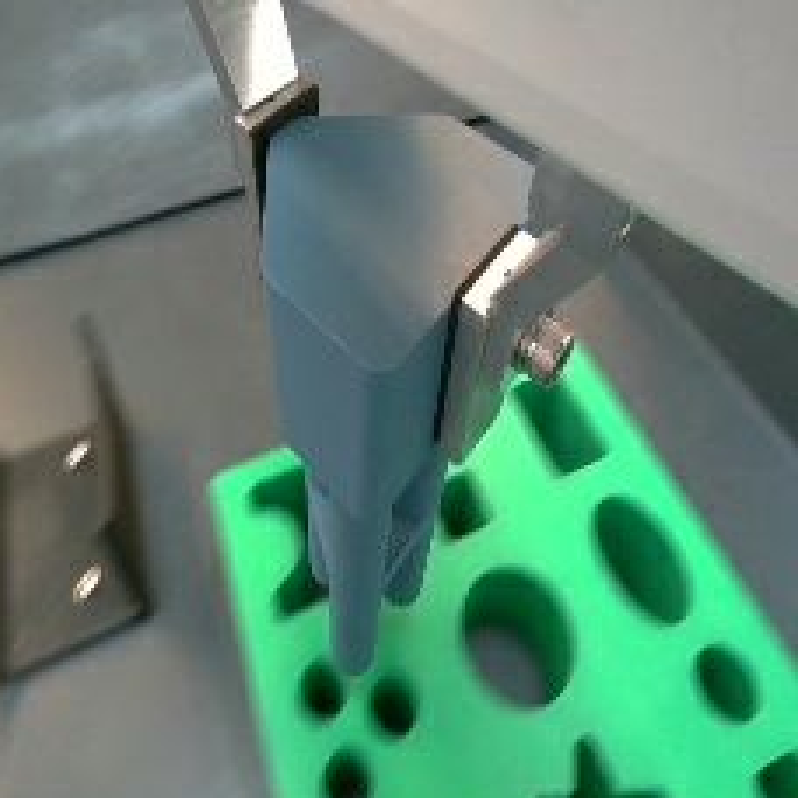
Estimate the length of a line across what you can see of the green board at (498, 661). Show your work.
Actual size ≈ 23.6 cm
Edge pixels: (258, 712), (755, 608)
Size in the image = √((755 − 258)² + (712 − 608)²) = 508 px
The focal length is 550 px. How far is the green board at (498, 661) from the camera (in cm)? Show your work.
Distance from the camera = focal length × actual size ÷ size in the image = 550 × 23.6 ÷ 508 = 25.6 cm
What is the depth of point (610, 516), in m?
0.298
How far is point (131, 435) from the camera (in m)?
0.381
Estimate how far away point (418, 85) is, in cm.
53.0
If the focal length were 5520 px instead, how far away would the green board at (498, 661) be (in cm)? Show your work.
Distance from the camera = focal length × actual size ÷ size in the image = 5520 × 23.6 ÷ 508 = 256.4 cm
